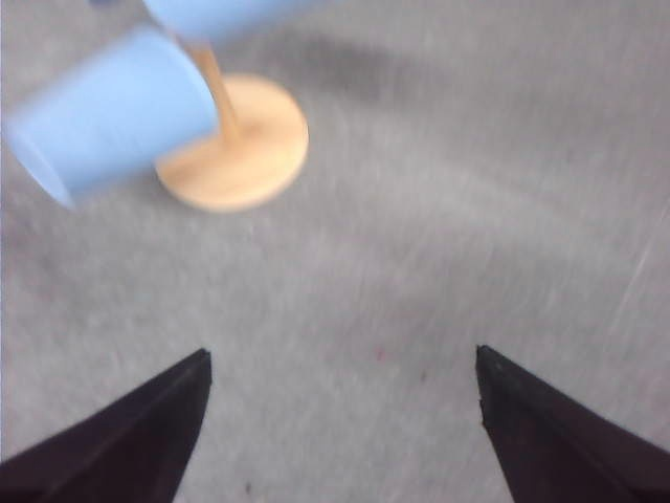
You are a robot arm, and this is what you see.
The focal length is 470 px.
How far off is the point at 448,239 from whoever took this picture (centimeters)? Just the number.
Answer: 41.2
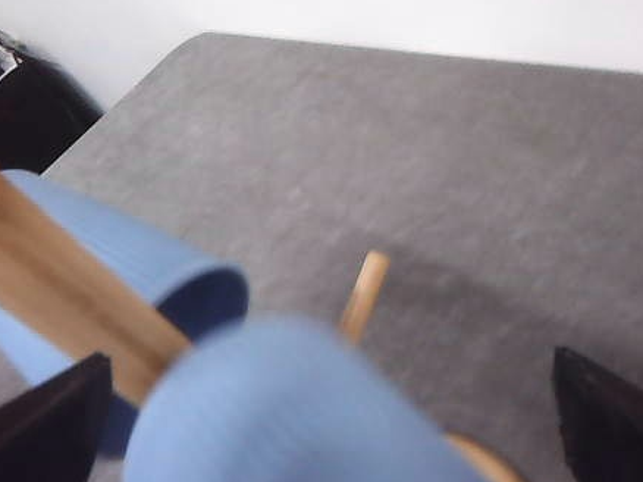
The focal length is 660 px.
How far off is the cup @ 291,453 from whoever took this picture (centimeters)? Just the number.
Answer: 14.5
